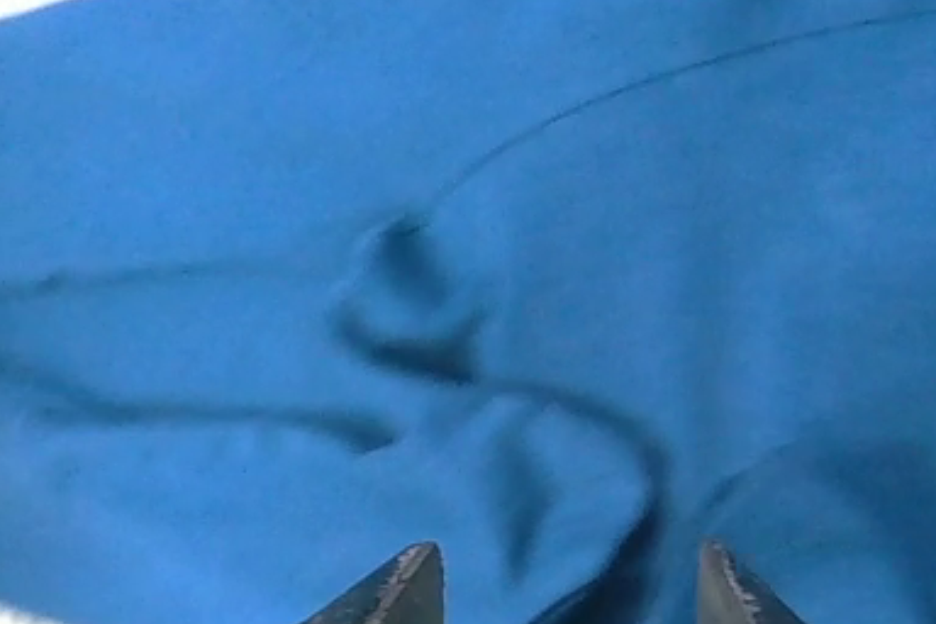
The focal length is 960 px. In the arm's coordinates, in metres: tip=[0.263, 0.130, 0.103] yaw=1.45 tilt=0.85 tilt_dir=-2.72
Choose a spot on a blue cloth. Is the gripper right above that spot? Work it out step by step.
Blue cloth: pixel (876, 230)
Where the gripper would land: (765, 475)
Error right in the image ≈ 0.023 m
Error up in the image ≈ 0.054 m
Image right, in the arm's axes = (cos(yaw), sin(yaw)) = (cos(1.45), sin(1.45)) = (0.121, 0.993)
Image up, in the arm's axes = (-sin(yaw), cos(yaw)) = (-0.993, 0.121)
Move = error right × image right + error up × image up = 0.023 × (0.121, 0.993) + 0.054 × (-0.993, 0.121) = (-0.051, 0.029) m
Target = tip + move = (0.263, 0.130) + (-0.051, 0.029) = (0.212, 0.159) m
Distance to move = √((-0.051)² + 0.029²) = 0.059 m
Lined up (within 0.02 m)? 0.059 ≥ 0.02, so no
